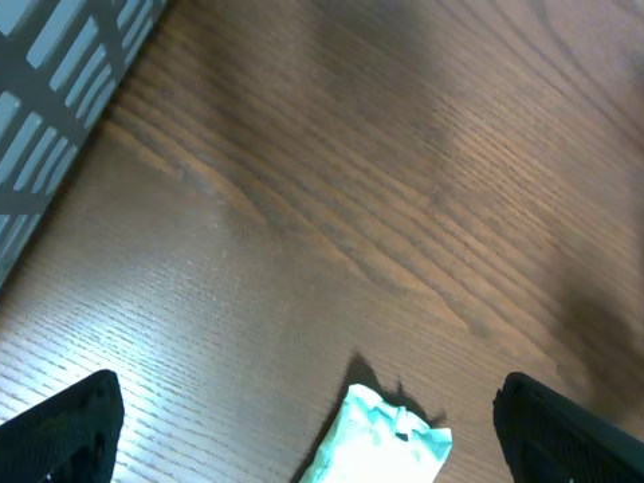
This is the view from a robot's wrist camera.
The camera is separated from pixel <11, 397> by 9.4 in.
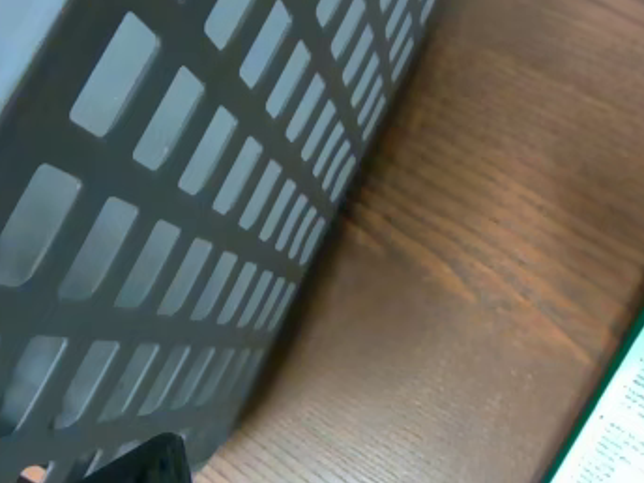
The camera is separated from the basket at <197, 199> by 7.8 in.
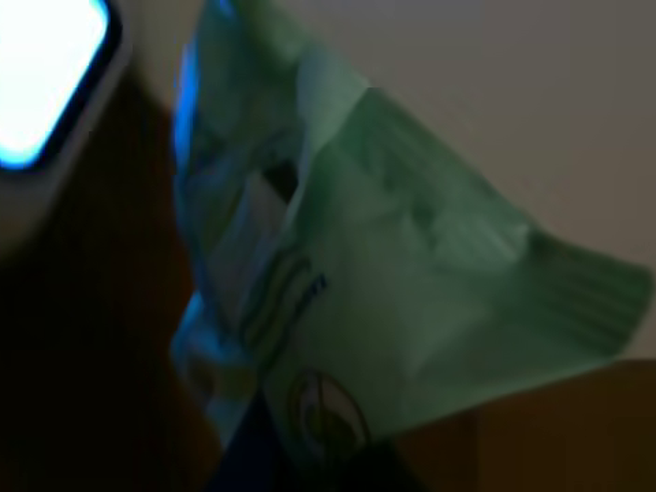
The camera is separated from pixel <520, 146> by 12.0 in.
